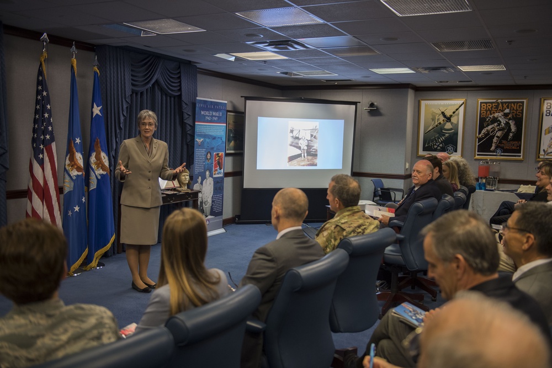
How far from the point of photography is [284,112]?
27.6 feet

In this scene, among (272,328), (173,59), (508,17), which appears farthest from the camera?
(173,59)

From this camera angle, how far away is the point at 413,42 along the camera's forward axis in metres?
5.01

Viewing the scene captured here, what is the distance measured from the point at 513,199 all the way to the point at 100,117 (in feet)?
21.7

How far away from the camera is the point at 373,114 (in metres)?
9.29

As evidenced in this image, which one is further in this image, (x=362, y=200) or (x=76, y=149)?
(x=362, y=200)

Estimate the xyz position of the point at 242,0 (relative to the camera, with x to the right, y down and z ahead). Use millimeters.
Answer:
(-258, -1418, 3609)

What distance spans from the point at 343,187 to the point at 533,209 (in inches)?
47.9

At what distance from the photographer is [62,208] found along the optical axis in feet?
17.5

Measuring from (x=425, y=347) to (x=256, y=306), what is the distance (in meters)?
1.10

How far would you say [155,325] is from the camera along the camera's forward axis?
1771 mm

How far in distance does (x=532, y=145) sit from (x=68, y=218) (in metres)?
8.02

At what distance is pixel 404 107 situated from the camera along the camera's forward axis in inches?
353

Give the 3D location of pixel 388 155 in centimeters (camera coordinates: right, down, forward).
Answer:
(220, -56, 918)

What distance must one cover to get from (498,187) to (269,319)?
809cm

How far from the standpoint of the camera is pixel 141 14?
412cm

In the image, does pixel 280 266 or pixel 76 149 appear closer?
pixel 280 266

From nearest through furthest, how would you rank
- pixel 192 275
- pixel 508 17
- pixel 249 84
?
pixel 192 275 → pixel 508 17 → pixel 249 84

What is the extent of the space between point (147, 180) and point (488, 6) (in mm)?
3305

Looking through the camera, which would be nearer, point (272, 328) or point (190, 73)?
point (272, 328)

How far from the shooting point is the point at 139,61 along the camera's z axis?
20.1ft

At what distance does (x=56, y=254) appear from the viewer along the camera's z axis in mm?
1442

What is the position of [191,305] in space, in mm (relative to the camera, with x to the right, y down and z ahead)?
(-322, 464, 1788)
